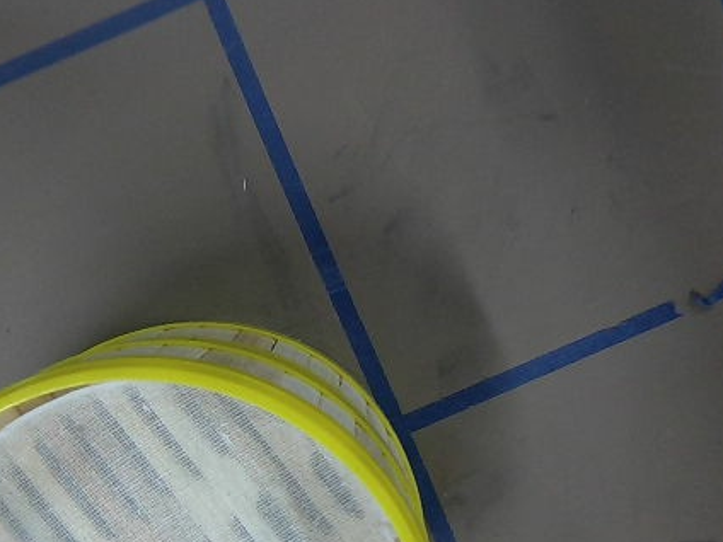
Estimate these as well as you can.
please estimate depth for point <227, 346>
approximately 324 millimetres
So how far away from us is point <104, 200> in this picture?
approximately 393 millimetres
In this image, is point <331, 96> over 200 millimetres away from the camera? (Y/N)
Y
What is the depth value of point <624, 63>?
approximately 391 millimetres
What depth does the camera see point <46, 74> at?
approximately 389 millimetres
